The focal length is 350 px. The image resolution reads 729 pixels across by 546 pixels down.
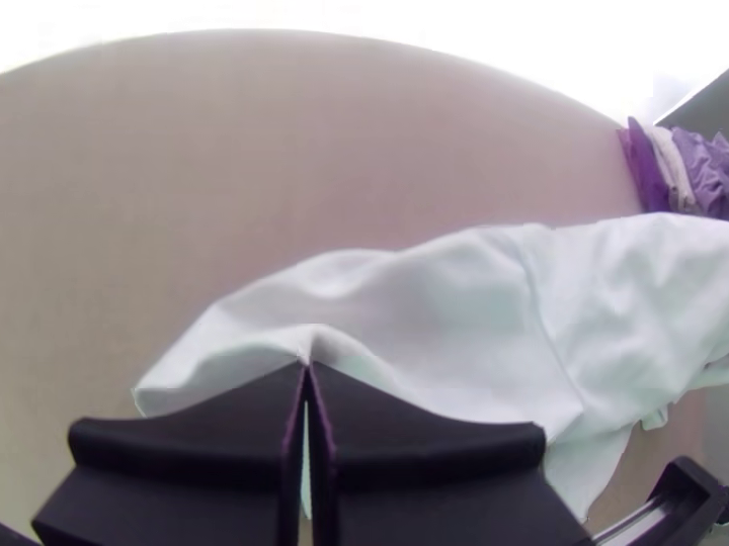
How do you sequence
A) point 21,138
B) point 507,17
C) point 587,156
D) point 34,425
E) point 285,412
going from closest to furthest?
point 285,412, point 34,425, point 21,138, point 587,156, point 507,17

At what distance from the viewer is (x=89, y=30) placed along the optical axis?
0.885ft

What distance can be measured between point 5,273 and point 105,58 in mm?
188

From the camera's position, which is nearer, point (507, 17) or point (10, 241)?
point (10, 241)

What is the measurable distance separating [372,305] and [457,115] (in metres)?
0.20

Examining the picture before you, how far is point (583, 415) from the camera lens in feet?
0.59

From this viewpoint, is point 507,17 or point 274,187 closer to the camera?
point 274,187

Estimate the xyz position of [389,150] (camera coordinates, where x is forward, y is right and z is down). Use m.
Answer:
(0.237, 0.020, -0.087)

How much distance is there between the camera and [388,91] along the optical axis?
257 millimetres

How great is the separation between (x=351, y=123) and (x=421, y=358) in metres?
0.16

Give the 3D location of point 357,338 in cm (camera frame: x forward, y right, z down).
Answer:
(16.7, -0.3, 3.2)

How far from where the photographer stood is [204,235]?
17.7cm

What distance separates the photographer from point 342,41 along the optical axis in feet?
0.86

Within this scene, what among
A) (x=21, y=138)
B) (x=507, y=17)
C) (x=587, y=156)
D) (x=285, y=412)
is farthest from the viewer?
(x=507, y=17)

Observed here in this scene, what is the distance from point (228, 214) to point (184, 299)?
0.178 feet

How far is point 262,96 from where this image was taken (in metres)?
0.22

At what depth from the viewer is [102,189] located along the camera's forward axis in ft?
0.53

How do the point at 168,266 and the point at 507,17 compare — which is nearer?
the point at 168,266

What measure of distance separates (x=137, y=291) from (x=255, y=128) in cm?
12.7

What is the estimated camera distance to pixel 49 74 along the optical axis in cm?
16.1

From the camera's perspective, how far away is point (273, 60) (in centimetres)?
23.0

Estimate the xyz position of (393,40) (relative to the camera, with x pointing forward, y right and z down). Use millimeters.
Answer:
(286, 38, -225)

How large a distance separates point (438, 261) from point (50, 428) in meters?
0.23
